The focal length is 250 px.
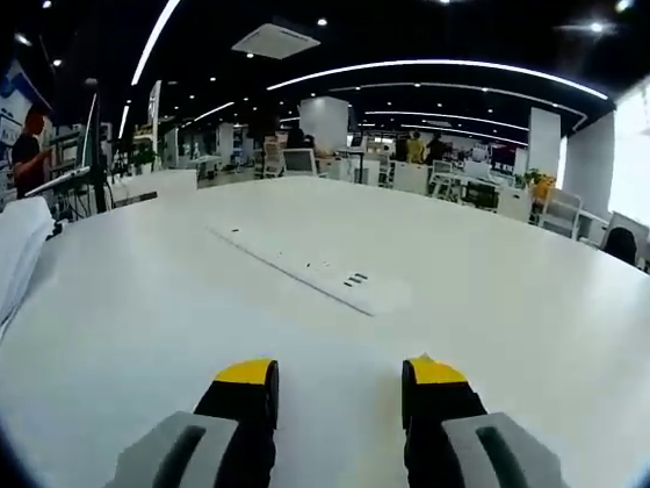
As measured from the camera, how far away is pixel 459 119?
14.531 ft

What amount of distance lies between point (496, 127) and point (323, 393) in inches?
241.18

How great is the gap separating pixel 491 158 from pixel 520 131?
104.9 centimetres

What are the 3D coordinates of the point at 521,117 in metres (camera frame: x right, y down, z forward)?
(4.334, -2.910, 3.578)

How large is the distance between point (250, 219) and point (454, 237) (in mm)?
334

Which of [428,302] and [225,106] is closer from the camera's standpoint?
[428,302]

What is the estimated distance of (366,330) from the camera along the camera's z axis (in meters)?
0.156

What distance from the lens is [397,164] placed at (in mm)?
5140

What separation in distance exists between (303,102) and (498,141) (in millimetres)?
4516

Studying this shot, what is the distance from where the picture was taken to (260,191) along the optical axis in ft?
2.179

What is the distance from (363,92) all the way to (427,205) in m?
5.471

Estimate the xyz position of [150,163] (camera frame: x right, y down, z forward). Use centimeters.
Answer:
(-230.5, -107.1, 247.8)

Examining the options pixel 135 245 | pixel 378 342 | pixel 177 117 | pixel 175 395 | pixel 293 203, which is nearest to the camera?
pixel 175 395

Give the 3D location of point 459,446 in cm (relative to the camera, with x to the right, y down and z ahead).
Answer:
(3.5, 5.4, 4.1)

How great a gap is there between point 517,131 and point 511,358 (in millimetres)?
6080

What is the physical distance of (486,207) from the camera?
286.5 cm

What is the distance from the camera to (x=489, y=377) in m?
0.106

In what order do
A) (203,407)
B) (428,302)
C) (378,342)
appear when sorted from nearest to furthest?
(203,407) → (378,342) → (428,302)

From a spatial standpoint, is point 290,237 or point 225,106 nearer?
point 290,237

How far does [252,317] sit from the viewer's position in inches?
6.50

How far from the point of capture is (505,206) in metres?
2.058

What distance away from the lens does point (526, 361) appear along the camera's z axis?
0.109 m
